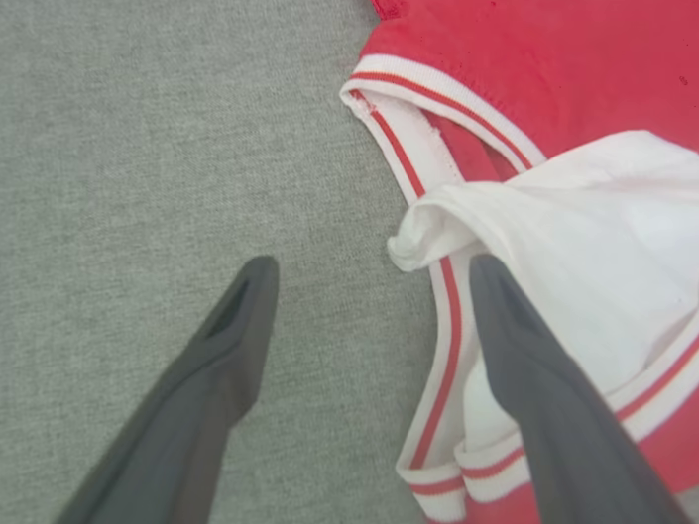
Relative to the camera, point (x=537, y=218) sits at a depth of 5.9 inches.
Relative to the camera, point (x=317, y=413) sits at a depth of 6.4 inches.
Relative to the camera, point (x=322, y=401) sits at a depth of 6.4 inches.
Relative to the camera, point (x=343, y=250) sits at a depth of 6.9 inches.
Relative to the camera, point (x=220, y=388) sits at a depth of 3.1 inches.
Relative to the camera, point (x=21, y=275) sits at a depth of 6.8 inches.
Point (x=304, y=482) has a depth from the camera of 6.2 inches.
